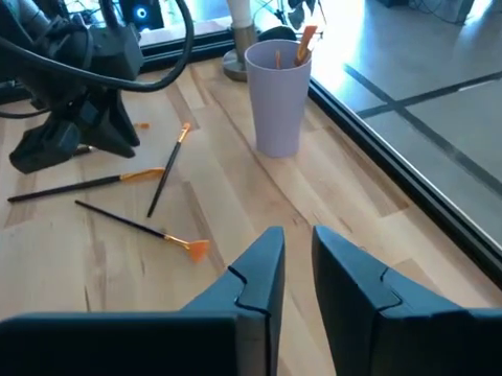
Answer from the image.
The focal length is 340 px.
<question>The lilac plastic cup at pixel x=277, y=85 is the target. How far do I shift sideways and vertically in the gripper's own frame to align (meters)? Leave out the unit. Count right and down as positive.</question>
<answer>-0.005, -0.027</answer>
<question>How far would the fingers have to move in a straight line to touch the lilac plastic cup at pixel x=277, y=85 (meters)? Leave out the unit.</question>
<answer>0.289</answer>
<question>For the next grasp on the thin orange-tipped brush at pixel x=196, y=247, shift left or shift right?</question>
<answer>left</answer>
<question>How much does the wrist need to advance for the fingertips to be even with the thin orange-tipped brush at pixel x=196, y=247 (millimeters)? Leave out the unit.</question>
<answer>214</answer>
